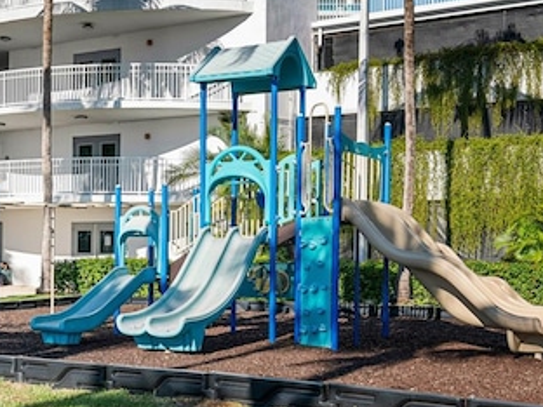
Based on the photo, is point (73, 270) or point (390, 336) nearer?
point (390, 336)

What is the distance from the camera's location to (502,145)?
2050 centimetres

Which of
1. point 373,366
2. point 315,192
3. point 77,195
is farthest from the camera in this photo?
point 77,195

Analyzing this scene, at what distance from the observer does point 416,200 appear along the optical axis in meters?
21.2

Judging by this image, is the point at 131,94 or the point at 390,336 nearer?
the point at 390,336

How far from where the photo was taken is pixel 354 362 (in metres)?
10.4

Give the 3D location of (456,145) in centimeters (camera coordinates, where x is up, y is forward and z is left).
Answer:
(146, 2101, -467)

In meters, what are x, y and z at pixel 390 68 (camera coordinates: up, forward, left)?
(3.69, 22.93, -3.27)

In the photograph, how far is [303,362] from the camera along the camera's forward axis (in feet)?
33.9

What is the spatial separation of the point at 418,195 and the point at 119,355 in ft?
39.2

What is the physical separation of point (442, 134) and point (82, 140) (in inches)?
513

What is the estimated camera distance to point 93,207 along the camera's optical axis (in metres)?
27.5

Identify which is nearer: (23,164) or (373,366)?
(373,366)

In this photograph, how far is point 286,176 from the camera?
12.5 meters

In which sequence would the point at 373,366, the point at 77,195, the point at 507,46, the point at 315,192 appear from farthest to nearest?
the point at 77,195 > the point at 507,46 > the point at 315,192 > the point at 373,366

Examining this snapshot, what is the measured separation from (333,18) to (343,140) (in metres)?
13.9

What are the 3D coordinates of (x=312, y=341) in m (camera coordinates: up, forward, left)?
(-1.97, 11.64, -0.58)

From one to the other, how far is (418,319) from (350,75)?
9545 mm

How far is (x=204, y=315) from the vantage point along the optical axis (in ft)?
34.7

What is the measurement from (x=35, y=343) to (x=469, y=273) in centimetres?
636

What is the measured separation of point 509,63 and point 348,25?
504cm

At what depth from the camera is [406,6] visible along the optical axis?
18.4 m

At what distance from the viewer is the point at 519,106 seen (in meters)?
21.4
